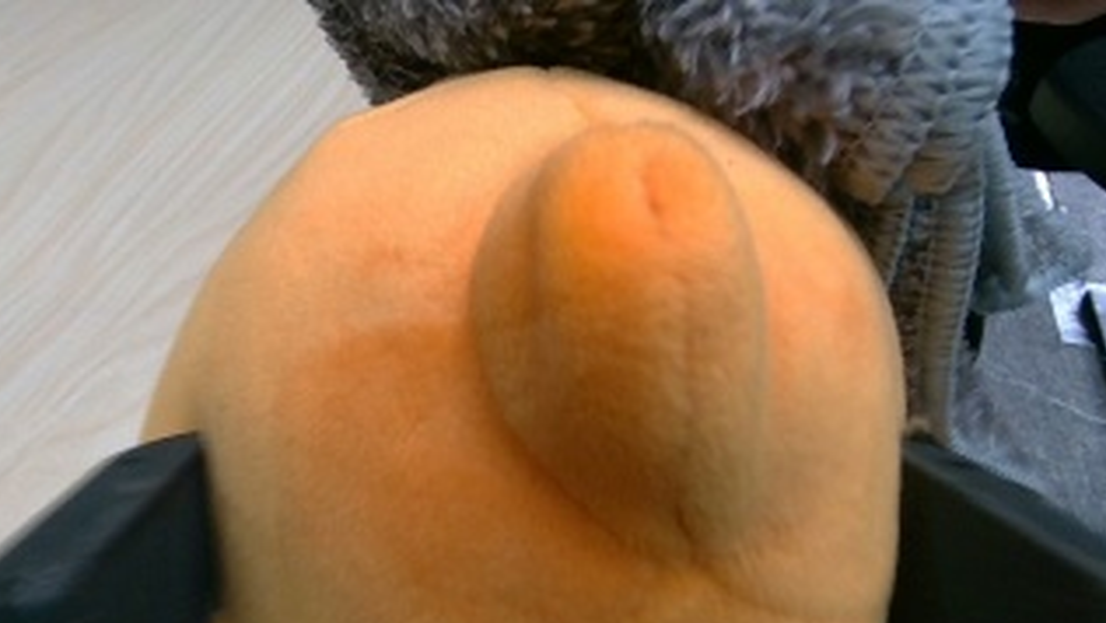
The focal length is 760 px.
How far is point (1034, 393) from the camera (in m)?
1.097
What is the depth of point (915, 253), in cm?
9.7
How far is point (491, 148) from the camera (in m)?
0.076
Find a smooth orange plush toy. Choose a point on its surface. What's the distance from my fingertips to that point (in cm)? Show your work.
Where the fingertips would meet: at (526, 470), depth ≈ 11.4 cm
Smooth orange plush toy: at (530, 376), depth ≈ 6.7 cm
Forward = object depth - fingertip depth = 6.7 - 11.4 = -4.7 cm
Right of the fingertips ≈ -0.4 cm
Down from the fingertips ≈ -1.1 cm
Straight-line distance = √(forward² + right² + down²) = √((-4.7)² + (-0.4)² + (-1.1)²) = 4.8 cm
